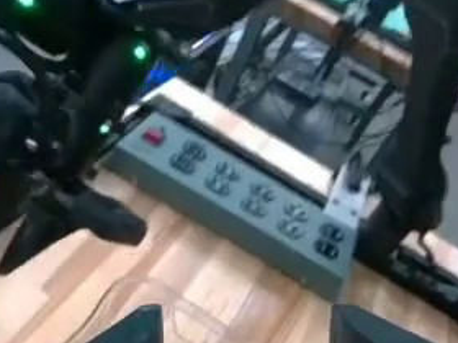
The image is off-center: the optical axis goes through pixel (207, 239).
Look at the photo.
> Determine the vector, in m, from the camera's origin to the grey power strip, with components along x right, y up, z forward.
(-0.029, 0.085, 0.651)
